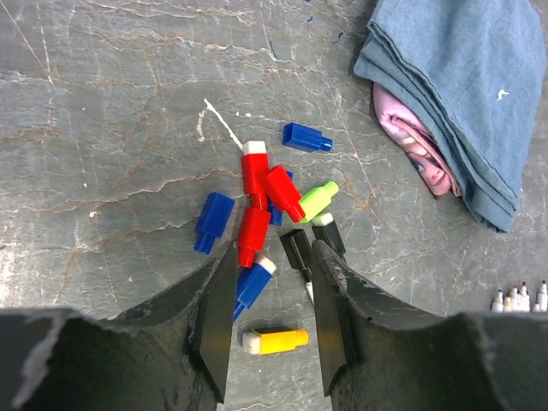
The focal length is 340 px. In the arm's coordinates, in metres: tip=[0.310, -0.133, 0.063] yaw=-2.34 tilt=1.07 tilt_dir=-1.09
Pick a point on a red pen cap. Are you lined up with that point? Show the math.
Red pen cap: pixel (278, 186)
Spot straight below the gripper: (229, 246)
Offset right in the image: about 0.019 m
Offset up in the image: about 0.034 m
Image right, in the arm's axes = (cos(yaw), sin(yaw)) = (cos(-2.34), sin(-2.34)) = (-0.696, -0.718)
Image up, in the arm's axes = (-sin(yaw), cos(yaw)) = (0.718, -0.696)
Move = offset right * image right + offset up * image up = 0.019 * (-0.696, -0.718) + 0.034 * (0.718, -0.696) = (0.011, -0.037) m
Target = tip + move = (0.310, -0.133) + (0.011, -0.037) = (0.321, -0.170) m
Distance to move = sqrt(0.011^2 + (-0.037)^2) = 0.039 m
Lined up (within 0.02 m)? 0.039 >= 0.02, so no
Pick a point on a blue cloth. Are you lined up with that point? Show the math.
Blue cloth: pixel (443, 55)
Spot straight below the gripper: (229, 246)
Offset right in the image: about 0.150 m
Offset up in the image: about 0.140 m
Image right, in the arm's axes = (cos(yaw), sin(yaw)) = (cos(-2.34), sin(-2.34)) = (-0.696, -0.718)
Image up, in the arm's axes = (-sin(yaw), cos(yaw)) = (0.718, -0.696)
Move = offset right * image right + offset up * image up = 0.150 * (-0.696, -0.718) + 0.140 * (0.718, -0.696) = (-0.004, -0.205) m
Target = tip + move = (0.310, -0.133) + (-0.004, -0.205) = (0.306, -0.338) m
Distance to move = sqrt((-0.004)^2 + (-0.205)^2) = 0.205 m
Lined up (within 0.02 m)? 0.205 >= 0.02, so no
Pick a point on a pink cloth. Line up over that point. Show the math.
Pink cloth: pixel (400, 123)
Spot straight below the gripper: (229, 246)
Offset right in the image: about 0.130 m
Offset up in the image: about 0.091 m
Image right, in the arm's axes = (cos(yaw), sin(yaw)) = (cos(-2.34), sin(-2.34)) = (-0.696, -0.718)
Image up, in the arm's axes = (-sin(yaw), cos(yaw)) = (0.718, -0.696)
Move = offset right * image right + offset up * image up = 0.130 * (-0.696, -0.718) + 0.091 * (0.718, -0.696) = (-0.025, -0.157) m
Target = tip + move = (0.310, -0.133) + (-0.025, -0.157) = (0.285, -0.290) m
Distance to move = sqrt((-0.025)^2 + (-0.157)^2) = 0.159 m
Lined up already (within 0.02 m)? 0.159 >= 0.02, so no
